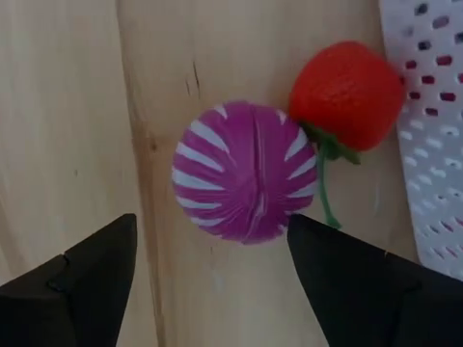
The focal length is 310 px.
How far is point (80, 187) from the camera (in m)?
0.154
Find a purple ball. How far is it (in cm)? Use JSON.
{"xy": [244, 173], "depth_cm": 10.7}
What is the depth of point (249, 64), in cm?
13.8
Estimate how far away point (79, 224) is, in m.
0.159
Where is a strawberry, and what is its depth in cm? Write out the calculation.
Pixel: (347, 94)
Opposite edges: (289, 103), (371, 148)
Span in pixels = √((371 - 289)² + (148 - 103)²) = 94 px
Actual span ≈ 3.5 cm
Depth = focal length · actual span / span in pixels = 310 · 3.5 / 94 = 11.5 cm
